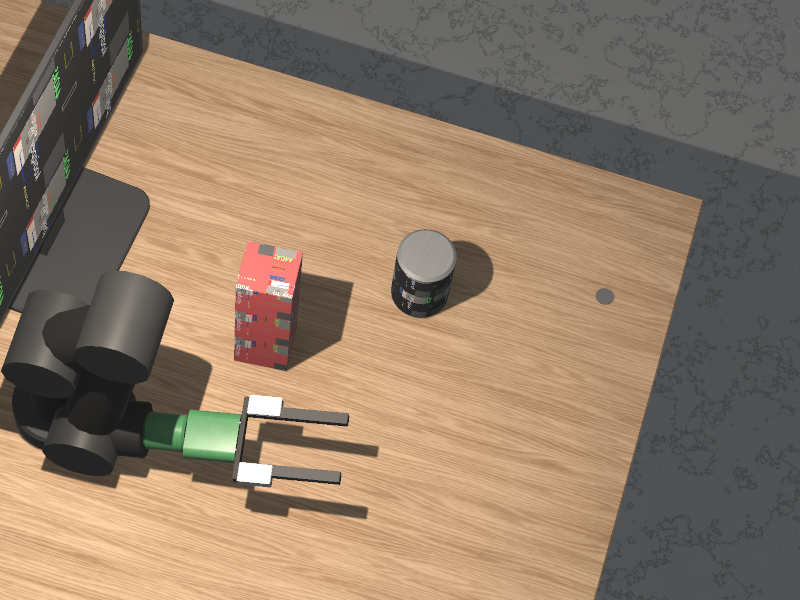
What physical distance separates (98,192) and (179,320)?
8.17 inches

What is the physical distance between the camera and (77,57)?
247.1 centimetres

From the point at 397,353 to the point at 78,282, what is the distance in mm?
413

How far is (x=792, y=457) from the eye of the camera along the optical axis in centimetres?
365.8

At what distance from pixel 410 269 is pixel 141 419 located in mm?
381

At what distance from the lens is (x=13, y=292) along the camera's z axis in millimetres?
2574

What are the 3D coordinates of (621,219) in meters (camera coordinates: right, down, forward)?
(0.292, -0.106, 2.801)

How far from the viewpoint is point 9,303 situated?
8.454ft

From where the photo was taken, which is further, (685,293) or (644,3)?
(644,3)

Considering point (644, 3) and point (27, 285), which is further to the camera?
point (644, 3)

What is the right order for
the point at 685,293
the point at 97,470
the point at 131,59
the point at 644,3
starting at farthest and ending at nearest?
the point at 644,3
the point at 685,293
the point at 131,59
the point at 97,470

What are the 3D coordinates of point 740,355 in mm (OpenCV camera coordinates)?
(599, 98, 3736)

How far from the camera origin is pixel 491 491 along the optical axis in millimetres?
2617

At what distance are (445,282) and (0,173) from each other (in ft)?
1.94

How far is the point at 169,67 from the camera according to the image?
284.9 centimetres

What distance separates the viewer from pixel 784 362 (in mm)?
3737

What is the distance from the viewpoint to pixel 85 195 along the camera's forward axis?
2.74 m

